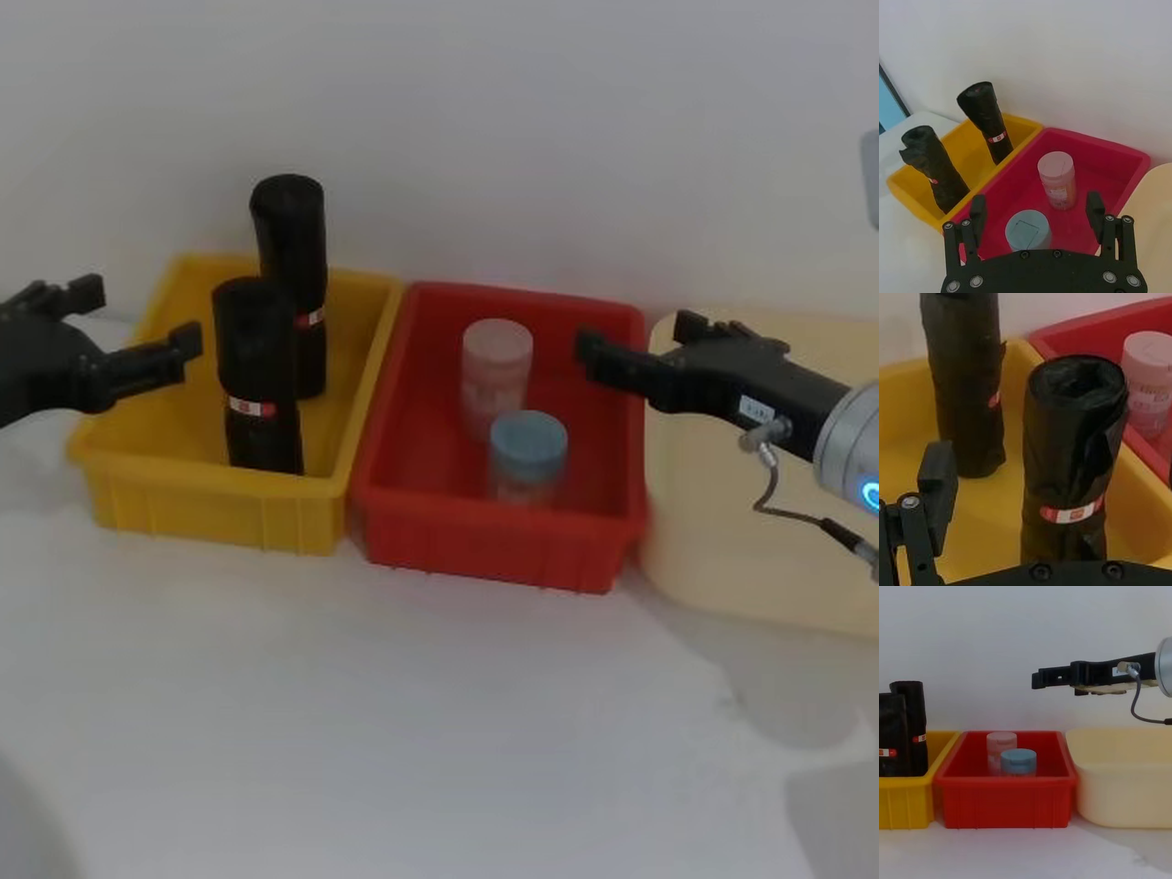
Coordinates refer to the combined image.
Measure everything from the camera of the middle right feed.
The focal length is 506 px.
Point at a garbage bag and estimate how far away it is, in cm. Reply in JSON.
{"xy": [1073, 456], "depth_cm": 23.1}
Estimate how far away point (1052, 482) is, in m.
0.243
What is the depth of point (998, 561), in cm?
34.8
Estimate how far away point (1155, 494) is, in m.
0.306
